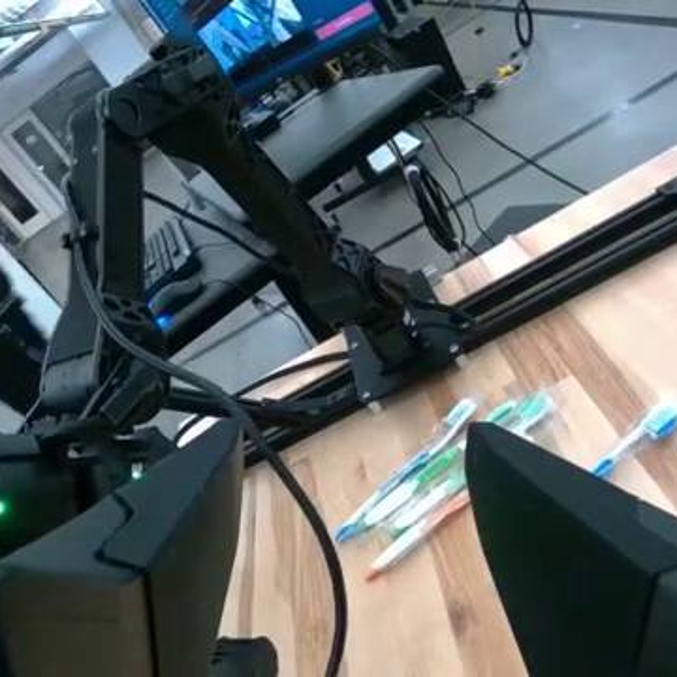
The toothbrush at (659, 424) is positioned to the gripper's right.
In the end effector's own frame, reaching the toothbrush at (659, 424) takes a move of 26.3 cm right, 16.5 cm down and 31.4 cm forward.
